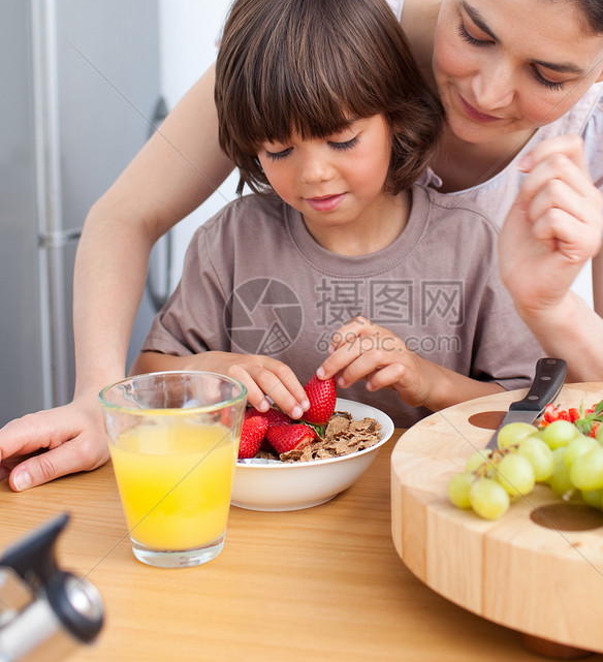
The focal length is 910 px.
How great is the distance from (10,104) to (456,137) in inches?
45.1

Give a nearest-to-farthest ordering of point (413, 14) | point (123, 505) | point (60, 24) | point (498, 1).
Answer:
point (123, 505) < point (498, 1) < point (413, 14) < point (60, 24)

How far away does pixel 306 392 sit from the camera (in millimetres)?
938

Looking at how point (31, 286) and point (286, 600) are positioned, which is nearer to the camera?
point (286, 600)

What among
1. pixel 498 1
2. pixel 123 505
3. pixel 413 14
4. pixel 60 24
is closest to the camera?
pixel 123 505

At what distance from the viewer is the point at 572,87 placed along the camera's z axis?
3.36 ft

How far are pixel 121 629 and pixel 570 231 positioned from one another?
502 mm

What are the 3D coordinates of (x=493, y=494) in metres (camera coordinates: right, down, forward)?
(0.12, 0.11, 0.59)

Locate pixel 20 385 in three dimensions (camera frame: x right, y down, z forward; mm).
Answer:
(-647, 126, 2133)

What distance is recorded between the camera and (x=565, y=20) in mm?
923

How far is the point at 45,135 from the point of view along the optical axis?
2020mm

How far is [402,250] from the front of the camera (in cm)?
129

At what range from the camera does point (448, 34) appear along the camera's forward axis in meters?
1.01

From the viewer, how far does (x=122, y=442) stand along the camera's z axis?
2.35 feet

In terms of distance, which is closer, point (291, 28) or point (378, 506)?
point (378, 506)

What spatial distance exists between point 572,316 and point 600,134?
15.2 inches

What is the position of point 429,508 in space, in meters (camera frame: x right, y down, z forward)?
(0.09, 0.12, 0.62)

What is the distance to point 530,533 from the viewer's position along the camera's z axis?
58cm

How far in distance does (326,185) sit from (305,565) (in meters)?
0.52

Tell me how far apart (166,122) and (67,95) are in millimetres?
835

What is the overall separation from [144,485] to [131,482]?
1 cm

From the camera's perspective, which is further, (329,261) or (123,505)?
(329,261)

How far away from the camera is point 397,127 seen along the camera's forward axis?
1.16 meters
